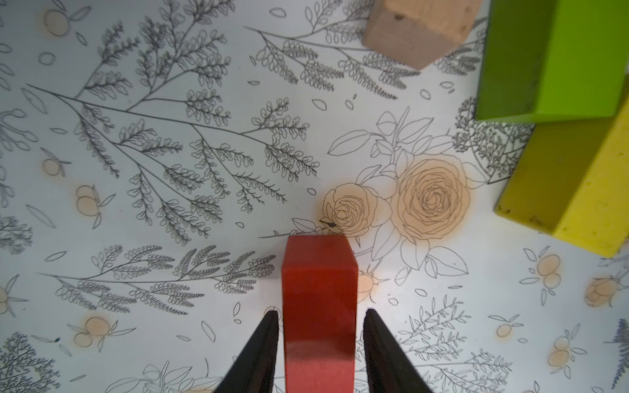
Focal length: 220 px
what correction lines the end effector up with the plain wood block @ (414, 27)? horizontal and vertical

0.031 metres to the right / 0.101 metres up

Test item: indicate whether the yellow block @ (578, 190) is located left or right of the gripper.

right

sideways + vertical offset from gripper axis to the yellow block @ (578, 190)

0.098 metres to the right / 0.052 metres up

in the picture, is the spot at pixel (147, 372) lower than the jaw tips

yes

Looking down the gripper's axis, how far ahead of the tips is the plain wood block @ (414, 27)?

roughly 0.024 metres

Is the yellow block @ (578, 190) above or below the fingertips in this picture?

above

